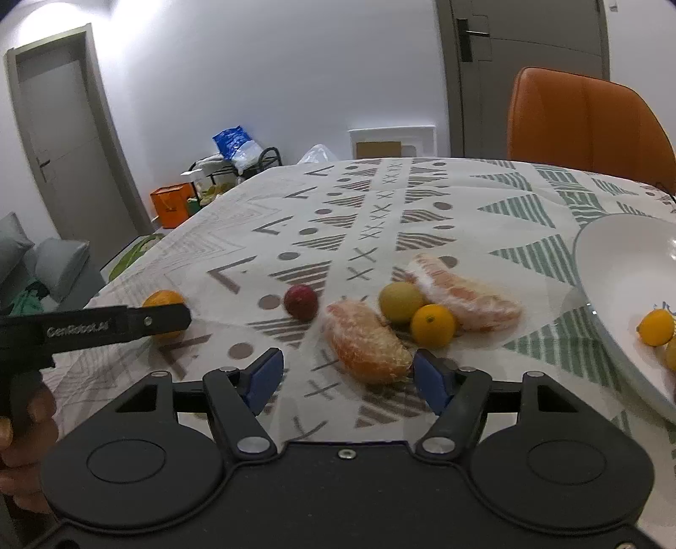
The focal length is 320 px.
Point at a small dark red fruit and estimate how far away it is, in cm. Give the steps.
Position in the image: (301, 301)
Endpoints: (287, 289), (316, 314)
Size in the image = √((316 - 287)² + (314 - 289)²) = 38 px
Real size ≈ 2.5 cm
Depth = focal length × real size / size in the image = 320 × 2.5 / 38 = 21.1 cm
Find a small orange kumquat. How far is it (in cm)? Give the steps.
Position in the image: (433, 325)
Endpoints: (413, 314), (451, 340)
Size in the image = √((451 - 413)² + (340 - 314)²) = 46 px
Real size ≈ 2.6 cm
Depth = focal length × real size / size in the image = 320 × 2.6 / 46 = 18.1 cm
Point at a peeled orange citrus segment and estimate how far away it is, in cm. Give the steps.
Position in the image: (366, 344)
Endpoints: (341, 363), (385, 324)
Size in the image = √((385 - 341)² + (363 - 324)²) = 59 px
Real size ≈ 3.3 cm
Depth = focal length × real size / size in the image = 320 × 3.3 / 59 = 17.9 cm
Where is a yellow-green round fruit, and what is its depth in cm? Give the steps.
Position in the image: (399, 302)
Endpoints: (384, 318), (415, 286)
Size in the image = √((415 - 384)² + (318 - 286)²) = 45 px
Real size ≈ 2.7 cm
Depth = focal length × real size / size in the image = 320 × 2.7 / 45 = 19.2 cm
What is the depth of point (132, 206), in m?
2.197
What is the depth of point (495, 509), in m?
0.037
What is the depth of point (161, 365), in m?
0.192
